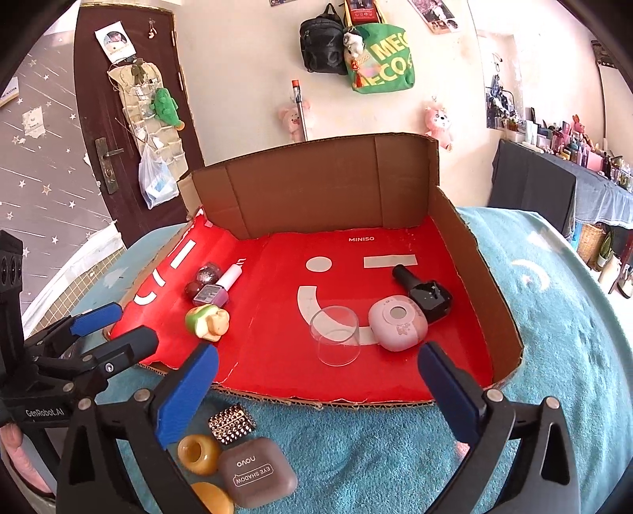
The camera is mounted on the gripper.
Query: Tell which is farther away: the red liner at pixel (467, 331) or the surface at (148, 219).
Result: the surface at (148, 219)
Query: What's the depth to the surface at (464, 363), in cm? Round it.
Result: 16 centimetres
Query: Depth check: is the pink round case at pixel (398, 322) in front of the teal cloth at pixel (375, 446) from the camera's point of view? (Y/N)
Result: N
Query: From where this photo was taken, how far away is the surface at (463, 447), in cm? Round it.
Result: 11 centimetres
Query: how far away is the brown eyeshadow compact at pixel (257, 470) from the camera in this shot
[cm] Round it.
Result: 12 centimetres
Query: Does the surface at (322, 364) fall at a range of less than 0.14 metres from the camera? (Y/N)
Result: N
